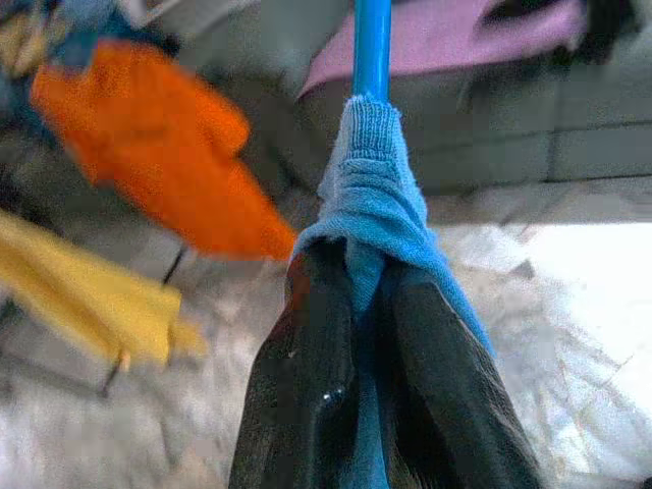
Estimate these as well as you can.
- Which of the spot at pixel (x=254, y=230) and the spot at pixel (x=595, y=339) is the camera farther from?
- The spot at pixel (x=254, y=230)
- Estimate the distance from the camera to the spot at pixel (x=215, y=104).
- 853 millimetres
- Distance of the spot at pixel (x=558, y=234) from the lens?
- 967 millimetres
